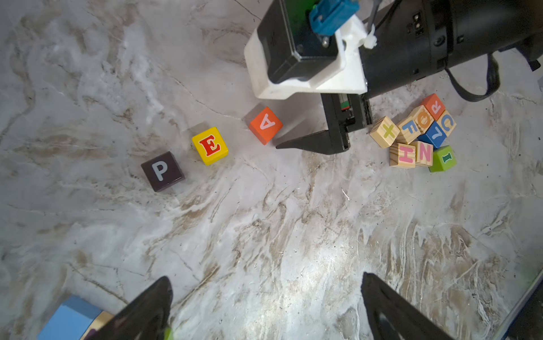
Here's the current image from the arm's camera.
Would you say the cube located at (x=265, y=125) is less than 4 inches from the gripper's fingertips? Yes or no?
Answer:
no
